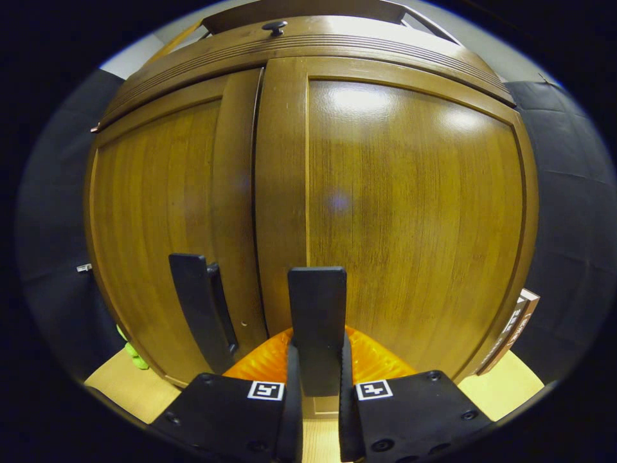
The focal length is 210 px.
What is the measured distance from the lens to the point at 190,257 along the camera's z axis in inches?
3.95

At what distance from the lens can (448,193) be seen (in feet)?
0.395

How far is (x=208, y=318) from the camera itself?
0.355 ft

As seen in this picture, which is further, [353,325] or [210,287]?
[353,325]

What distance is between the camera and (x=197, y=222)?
134 millimetres

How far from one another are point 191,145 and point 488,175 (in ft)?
0.770

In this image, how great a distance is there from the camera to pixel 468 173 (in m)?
0.116

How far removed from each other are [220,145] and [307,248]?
97mm

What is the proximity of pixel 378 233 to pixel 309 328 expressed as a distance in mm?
80

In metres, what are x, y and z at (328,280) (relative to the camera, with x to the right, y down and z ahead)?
(0.010, 0.028, 0.099)

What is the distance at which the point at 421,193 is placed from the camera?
4.81 inches

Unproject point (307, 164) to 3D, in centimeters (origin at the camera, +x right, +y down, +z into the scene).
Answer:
(-0.1, -4.6, 11.8)

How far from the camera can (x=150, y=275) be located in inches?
5.81

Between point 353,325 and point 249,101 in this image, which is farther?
point 353,325

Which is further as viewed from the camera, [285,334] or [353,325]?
[353,325]

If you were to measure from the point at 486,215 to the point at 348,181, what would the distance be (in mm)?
121

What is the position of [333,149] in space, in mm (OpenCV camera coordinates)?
(15, -60, 121)

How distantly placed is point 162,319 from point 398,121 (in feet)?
0.960

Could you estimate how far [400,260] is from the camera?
0.132 meters

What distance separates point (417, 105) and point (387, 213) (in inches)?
4.00

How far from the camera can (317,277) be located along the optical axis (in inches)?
3.89
